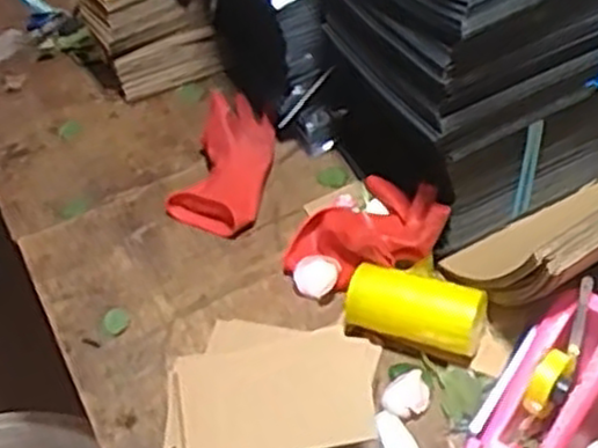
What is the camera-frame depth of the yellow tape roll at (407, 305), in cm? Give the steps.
Edges: (346, 289), (483, 330)
Actual span parallel to the image plane ≈ 13.1 cm
Span in the image = √((483 - 346)² + (330 - 289)²) = 143 px
Focal length ≈ 840 px
Depth = focal length × actual span / span in the image = 840 × 13.1 / 143 = 77.0 cm
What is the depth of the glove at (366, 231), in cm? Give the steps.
Edges: (282, 269), (448, 206)
Actual span parallel to the image plane ≈ 17.5 cm
Span in the image = √((448 - 282)² + (269 - 206)²) = 178 px
Depth = focal length × actual span / span in the image = 840 × 17.5 / 178 = 82.6 cm
